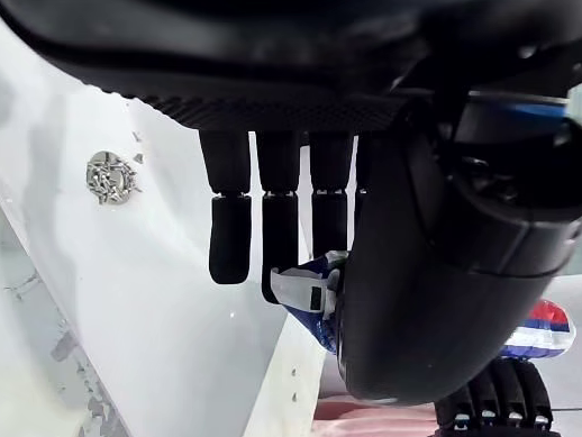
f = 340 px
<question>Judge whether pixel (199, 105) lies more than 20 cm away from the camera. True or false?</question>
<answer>false</answer>
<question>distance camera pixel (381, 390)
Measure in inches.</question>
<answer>3.1 in</answer>
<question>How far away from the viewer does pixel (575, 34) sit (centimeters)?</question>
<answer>3.8 cm</answer>
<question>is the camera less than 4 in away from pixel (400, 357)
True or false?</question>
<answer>true</answer>
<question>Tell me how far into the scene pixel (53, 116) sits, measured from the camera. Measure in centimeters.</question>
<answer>31.2 cm</answer>
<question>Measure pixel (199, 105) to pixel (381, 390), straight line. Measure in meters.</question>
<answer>0.079 m</answer>
